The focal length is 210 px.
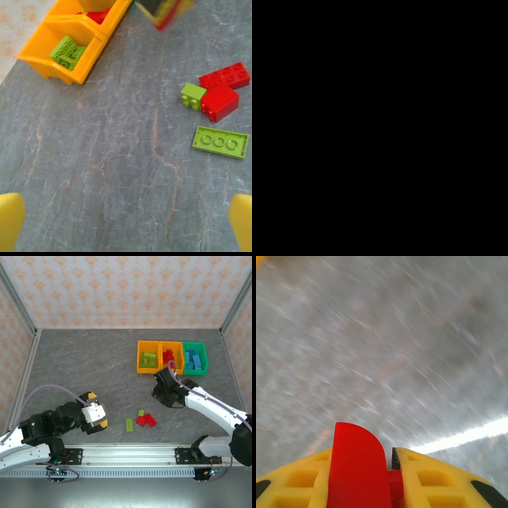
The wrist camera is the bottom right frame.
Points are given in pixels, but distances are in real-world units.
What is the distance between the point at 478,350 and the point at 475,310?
0.093 ft

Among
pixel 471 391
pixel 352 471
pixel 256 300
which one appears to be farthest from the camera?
pixel 256 300

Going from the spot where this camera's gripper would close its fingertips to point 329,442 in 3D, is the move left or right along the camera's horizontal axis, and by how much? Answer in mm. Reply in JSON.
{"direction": "left", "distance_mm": 52}

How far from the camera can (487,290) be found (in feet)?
0.471

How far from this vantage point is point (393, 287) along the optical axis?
163mm

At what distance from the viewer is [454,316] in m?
0.154

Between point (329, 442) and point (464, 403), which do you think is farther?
point (329, 442)

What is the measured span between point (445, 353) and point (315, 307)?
125mm

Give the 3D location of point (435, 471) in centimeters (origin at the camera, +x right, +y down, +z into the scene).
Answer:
(1.8, 3.0, 7.1)

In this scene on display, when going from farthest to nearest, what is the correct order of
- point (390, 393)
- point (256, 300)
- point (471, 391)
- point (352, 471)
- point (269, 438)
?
point (269, 438) > point (256, 300) > point (390, 393) > point (471, 391) > point (352, 471)

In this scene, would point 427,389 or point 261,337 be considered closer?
point 427,389

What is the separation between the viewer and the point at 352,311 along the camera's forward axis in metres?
0.178

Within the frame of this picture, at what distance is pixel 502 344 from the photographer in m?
0.148

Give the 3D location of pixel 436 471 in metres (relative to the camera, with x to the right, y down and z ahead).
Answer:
(0.019, 0.030, 0.071)

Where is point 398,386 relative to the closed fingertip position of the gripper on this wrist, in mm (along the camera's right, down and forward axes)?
(20, -31, 86)

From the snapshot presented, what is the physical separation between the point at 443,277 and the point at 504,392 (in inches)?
3.72

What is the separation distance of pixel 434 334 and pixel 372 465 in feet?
0.403

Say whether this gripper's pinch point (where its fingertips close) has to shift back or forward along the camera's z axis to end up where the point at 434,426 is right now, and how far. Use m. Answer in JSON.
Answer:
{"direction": "forward", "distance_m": 0.084}

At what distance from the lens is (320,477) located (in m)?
0.064

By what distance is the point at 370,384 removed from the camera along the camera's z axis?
7.40 inches

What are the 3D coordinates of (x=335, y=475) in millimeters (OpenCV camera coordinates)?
(-14, 29, 63)

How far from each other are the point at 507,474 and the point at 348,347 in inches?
6.56

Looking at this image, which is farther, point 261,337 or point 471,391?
point 261,337

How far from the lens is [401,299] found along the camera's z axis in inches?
6.42

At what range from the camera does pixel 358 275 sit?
169 mm

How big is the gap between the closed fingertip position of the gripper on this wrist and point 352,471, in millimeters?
32

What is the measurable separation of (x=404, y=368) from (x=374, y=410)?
0.049 m
